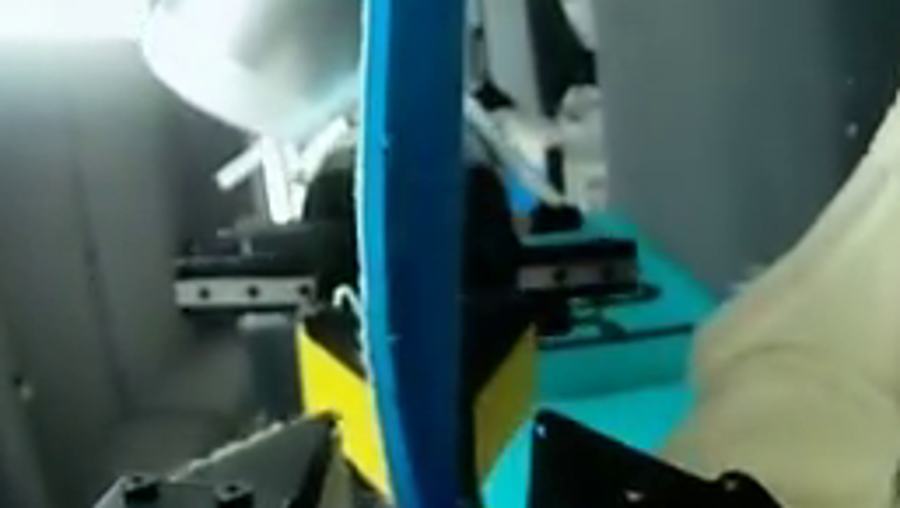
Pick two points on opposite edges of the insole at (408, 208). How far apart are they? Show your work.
Physical size ≈ 1.2 cm
Edges: (358, 209), (463, 207)
Apparent size = √((463 − 358)² + (209 − 207)²) = 105 px
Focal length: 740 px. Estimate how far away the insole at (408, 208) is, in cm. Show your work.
Distance = focal length × physical size ÷ apparent size = 740 × 1.2 ÷ 105 = 8.5 cm
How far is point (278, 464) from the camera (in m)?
0.09
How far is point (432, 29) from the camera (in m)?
0.08
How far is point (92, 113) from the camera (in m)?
3.90
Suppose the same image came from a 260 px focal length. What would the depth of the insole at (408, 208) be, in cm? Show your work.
Distance = focal length × physical size ÷ apparent size = 260 × 1.2 ÷ 105 = 3.0 cm
